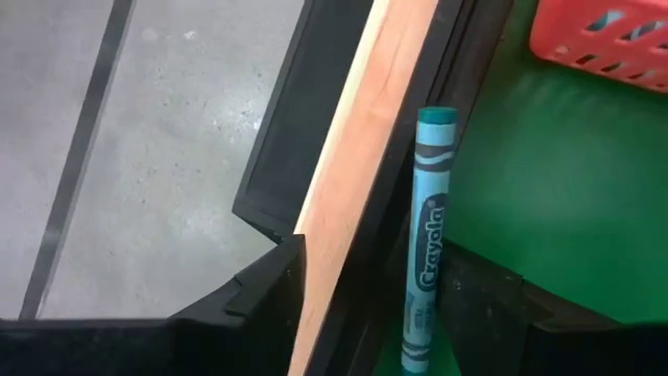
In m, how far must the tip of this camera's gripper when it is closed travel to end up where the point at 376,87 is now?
0.057

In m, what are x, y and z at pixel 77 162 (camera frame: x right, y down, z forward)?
(-0.908, -0.101, 1.172)

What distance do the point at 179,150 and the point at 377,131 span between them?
1087mm

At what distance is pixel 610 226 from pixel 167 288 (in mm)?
1213

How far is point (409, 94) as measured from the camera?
0.328 feet

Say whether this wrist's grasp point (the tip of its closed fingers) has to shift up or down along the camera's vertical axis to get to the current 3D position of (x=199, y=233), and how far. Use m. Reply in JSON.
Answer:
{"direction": "down", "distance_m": 0.114}

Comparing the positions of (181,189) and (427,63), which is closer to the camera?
(427,63)

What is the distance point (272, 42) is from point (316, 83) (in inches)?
24.22

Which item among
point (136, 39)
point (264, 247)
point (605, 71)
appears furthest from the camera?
point (136, 39)

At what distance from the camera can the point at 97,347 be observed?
0.117 ft

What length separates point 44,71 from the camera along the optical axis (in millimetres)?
1202

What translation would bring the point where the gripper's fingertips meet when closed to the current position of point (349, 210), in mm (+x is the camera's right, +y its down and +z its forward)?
(-6, -12, 12)

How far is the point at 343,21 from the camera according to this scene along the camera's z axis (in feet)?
1.509

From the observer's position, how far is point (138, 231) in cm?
111.3

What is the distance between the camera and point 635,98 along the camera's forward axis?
0.331 feet

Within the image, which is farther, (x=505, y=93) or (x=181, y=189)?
(x=181, y=189)

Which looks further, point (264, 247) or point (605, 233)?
point (264, 247)

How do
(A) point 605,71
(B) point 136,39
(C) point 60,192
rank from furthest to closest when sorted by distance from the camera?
1. (C) point 60,192
2. (B) point 136,39
3. (A) point 605,71

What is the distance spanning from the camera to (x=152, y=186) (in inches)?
43.17

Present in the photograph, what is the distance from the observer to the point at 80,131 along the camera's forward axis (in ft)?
3.824

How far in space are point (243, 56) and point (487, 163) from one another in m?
1.040

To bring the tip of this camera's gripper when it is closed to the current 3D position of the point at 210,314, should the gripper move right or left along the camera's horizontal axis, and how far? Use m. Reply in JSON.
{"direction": "left", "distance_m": 0.032}

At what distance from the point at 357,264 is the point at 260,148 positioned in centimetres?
42.6

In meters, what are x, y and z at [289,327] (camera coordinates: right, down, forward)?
(-0.011, 0.033, 0.081)

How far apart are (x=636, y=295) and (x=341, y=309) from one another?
0.090m

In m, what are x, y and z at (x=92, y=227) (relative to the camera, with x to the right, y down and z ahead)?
(-0.847, 0.125, 1.158)

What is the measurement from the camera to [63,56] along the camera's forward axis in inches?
46.50
